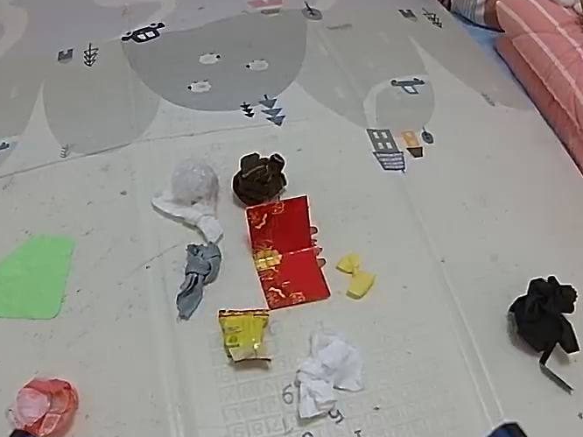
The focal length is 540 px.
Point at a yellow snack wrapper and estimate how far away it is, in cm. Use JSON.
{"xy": [244, 335], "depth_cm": 68.4}
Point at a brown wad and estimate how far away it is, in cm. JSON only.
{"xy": [258, 179], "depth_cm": 77.2}
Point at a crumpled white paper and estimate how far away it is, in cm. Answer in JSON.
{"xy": [329, 373], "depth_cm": 68.5}
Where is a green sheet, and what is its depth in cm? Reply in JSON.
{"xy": [18, 278], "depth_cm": 75.0}
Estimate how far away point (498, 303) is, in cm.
74.0
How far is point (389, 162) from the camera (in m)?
0.87
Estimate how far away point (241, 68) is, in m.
1.02
